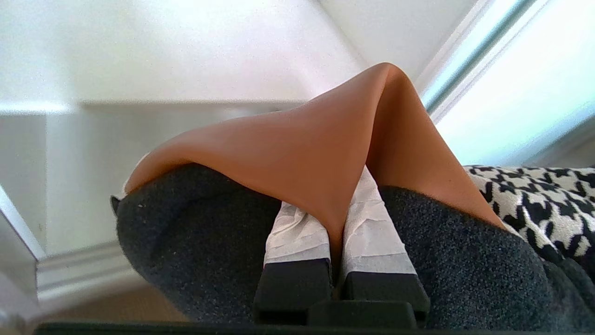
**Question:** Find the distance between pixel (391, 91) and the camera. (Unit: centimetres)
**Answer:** 13.6 centimetres.

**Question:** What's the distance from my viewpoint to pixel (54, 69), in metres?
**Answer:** 0.426 metres.

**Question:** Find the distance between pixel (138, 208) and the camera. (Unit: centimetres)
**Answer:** 12.7 centimetres.

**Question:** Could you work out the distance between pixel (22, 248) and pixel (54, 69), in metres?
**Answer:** 0.420 metres.

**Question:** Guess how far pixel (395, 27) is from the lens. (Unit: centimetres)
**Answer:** 62.6 centimetres.

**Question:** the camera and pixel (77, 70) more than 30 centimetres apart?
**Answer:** Yes.

